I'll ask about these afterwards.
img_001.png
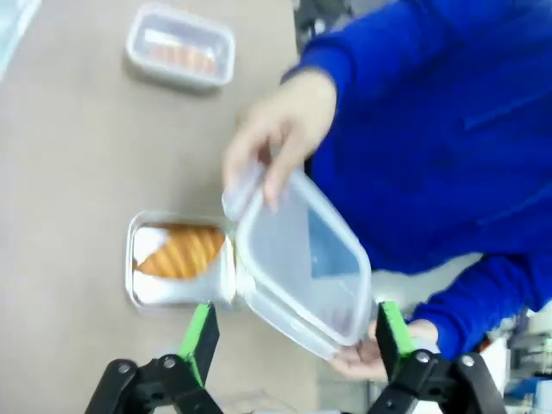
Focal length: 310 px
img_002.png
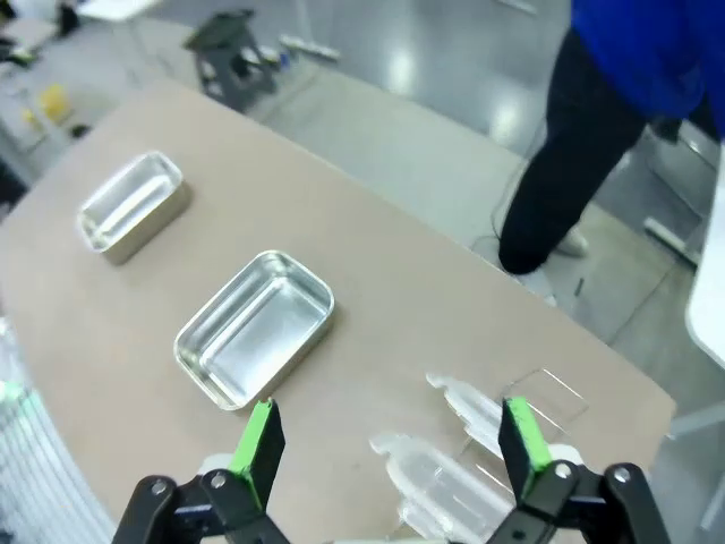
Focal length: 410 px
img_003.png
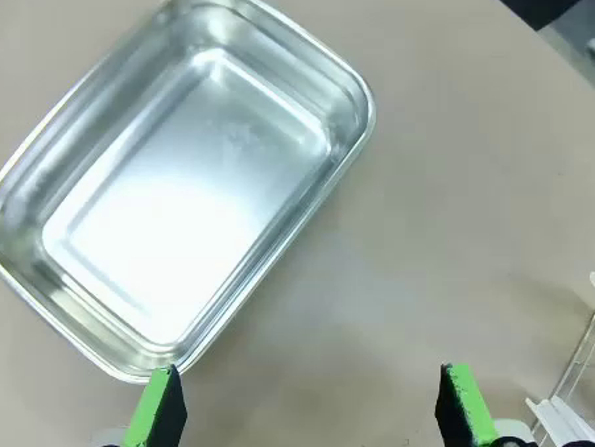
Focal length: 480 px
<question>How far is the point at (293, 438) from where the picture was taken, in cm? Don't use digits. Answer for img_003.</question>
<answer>twenty-five centimetres</answer>
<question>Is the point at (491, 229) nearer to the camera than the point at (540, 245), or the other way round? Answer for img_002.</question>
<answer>the point at (540, 245)</answer>
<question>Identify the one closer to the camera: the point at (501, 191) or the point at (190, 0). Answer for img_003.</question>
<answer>the point at (190, 0)</answer>
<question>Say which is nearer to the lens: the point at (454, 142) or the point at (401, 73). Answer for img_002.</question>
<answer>the point at (454, 142)</answer>
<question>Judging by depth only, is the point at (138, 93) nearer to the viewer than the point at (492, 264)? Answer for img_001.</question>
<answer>no</answer>
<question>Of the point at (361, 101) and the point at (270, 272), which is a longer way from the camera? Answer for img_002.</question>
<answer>the point at (361, 101)</answer>
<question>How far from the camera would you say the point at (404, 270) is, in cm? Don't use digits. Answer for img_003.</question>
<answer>twenty-seven centimetres</answer>
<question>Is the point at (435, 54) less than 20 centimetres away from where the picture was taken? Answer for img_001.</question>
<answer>no</answer>
